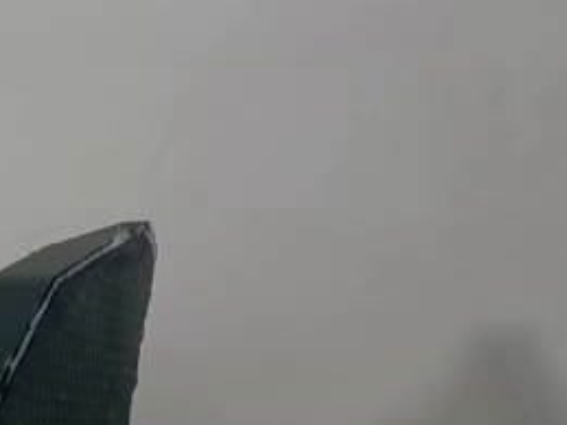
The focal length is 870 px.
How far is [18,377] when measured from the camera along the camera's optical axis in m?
0.068

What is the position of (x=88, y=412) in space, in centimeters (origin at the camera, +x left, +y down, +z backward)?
(1.8, 1.8, -8.1)

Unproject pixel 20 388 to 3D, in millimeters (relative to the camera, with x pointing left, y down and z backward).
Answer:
(20, 13, -68)

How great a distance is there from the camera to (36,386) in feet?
0.231

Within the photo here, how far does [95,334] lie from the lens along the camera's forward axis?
8.4 centimetres

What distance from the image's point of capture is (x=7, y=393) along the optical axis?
66 millimetres

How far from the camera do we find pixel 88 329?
0.270ft

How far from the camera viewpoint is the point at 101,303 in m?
0.086

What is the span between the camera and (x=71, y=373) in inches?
3.04

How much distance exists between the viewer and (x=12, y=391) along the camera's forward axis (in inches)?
2.62

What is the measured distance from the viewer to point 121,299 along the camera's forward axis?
9.2 cm
